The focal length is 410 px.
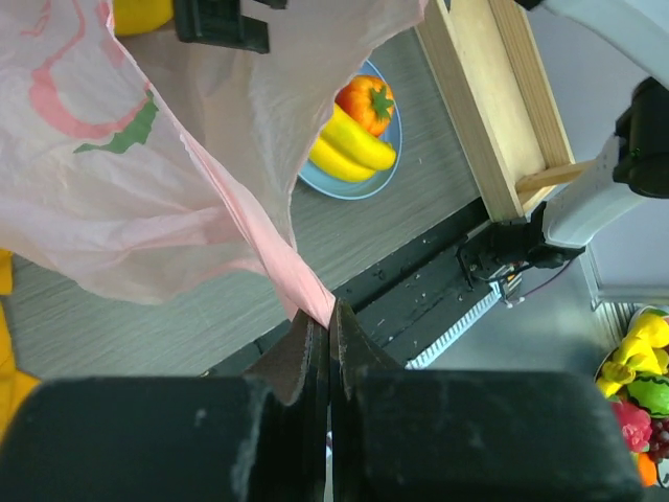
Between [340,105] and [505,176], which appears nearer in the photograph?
[340,105]

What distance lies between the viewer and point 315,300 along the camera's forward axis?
12.3 centimetres

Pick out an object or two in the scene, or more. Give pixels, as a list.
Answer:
- plastic bag [127,209]

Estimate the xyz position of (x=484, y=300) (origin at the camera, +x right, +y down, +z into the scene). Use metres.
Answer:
(0.243, 0.077, 0.668)

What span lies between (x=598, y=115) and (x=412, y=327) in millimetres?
561

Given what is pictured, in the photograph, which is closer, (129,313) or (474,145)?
(129,313)

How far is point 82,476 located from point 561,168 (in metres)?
0.803

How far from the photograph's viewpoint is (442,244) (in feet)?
2.091

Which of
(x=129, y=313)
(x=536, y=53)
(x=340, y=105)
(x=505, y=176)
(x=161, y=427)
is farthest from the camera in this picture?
(x=536, y=53)

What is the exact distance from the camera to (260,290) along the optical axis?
0.451 metres

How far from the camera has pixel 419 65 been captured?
0.625m

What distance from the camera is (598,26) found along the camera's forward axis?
0.797 ft

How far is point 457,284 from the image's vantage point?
0.631m

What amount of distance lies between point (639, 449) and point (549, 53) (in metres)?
0.754

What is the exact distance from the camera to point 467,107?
2.060 feet

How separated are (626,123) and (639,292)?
63.6 cm

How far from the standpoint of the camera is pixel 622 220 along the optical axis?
0.812 metres

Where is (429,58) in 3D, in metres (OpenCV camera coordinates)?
(0.145, -0.302, 0.632)
